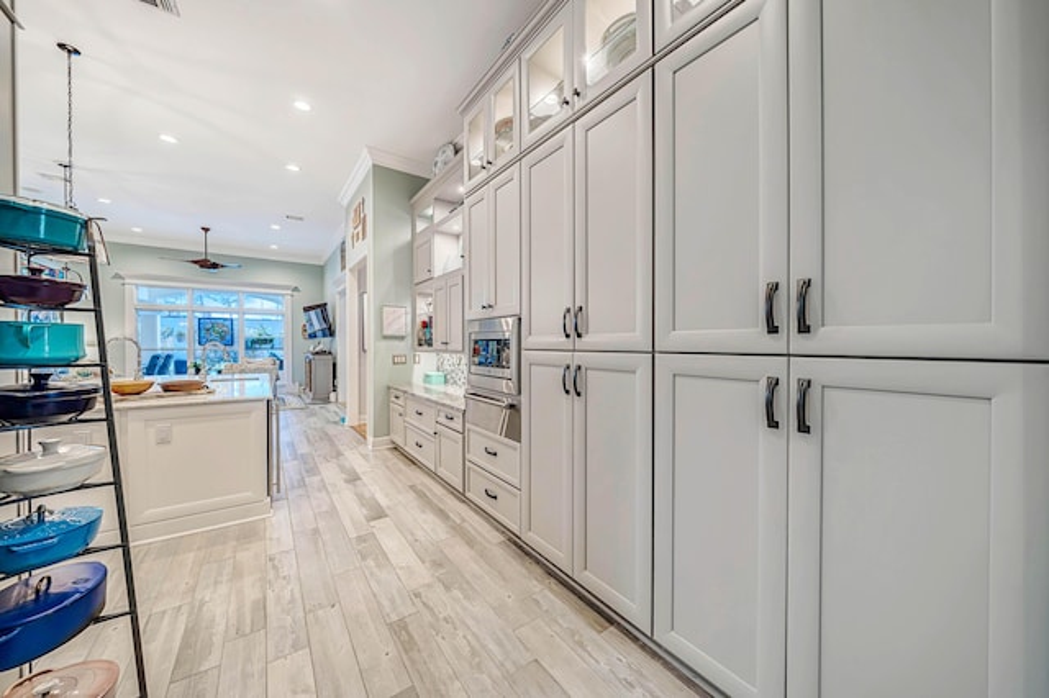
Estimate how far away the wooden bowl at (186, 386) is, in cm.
276.8
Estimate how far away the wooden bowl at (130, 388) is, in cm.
249.8
